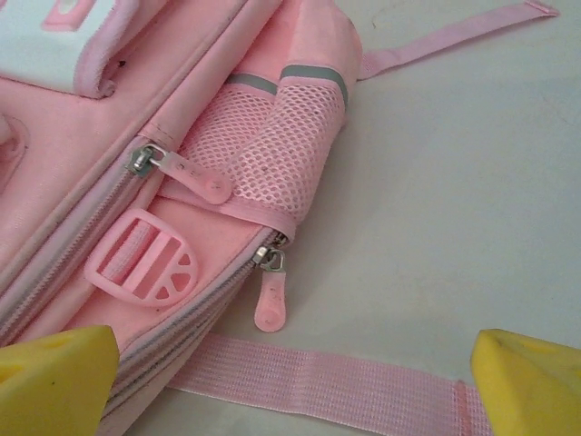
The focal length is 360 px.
What distance separates point (493, 300) from the camera in m? Reply in plain English. I'd say 0.156 meters.
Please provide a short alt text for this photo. Pink bag with a mesh side pocket on a pale surface
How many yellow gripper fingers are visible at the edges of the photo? Two yellow gripper fingers are visible.
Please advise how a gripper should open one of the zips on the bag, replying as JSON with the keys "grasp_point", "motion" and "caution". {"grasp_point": "the pink pull tab attached to the metal zip slider", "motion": "pull gently and steadily along the line of the zip teeth", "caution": "hold the bag steady and avoid catching the fabric or mesh"}
